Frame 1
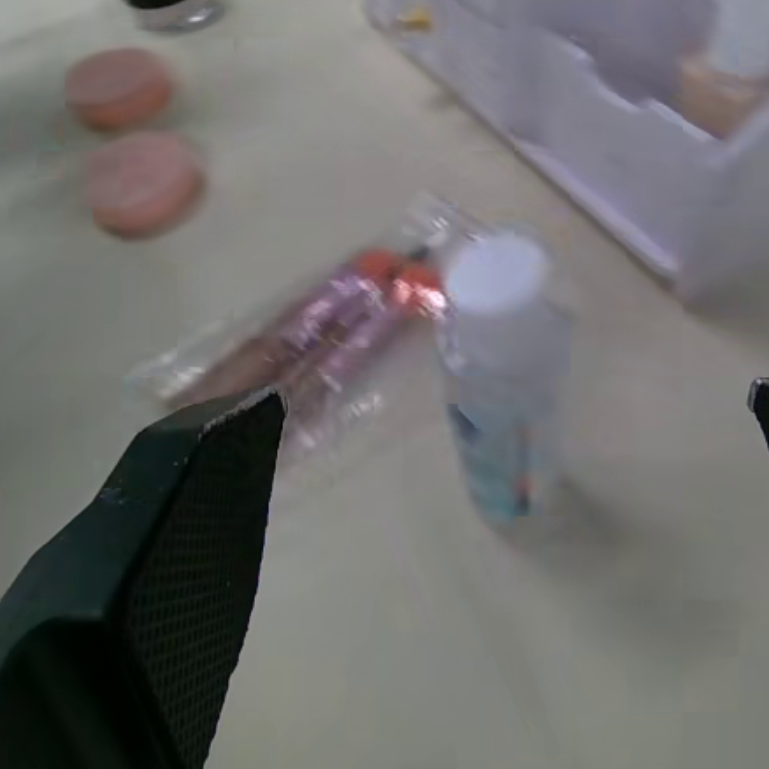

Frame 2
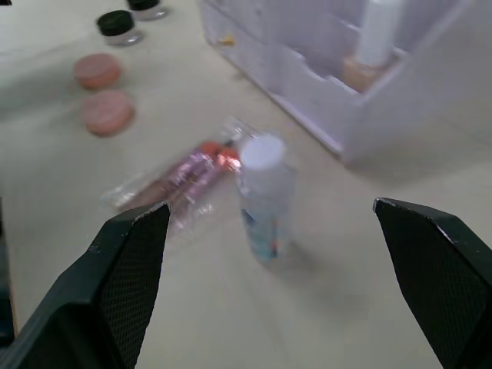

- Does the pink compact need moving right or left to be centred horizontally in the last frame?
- Right.
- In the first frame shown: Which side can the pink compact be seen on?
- Left.
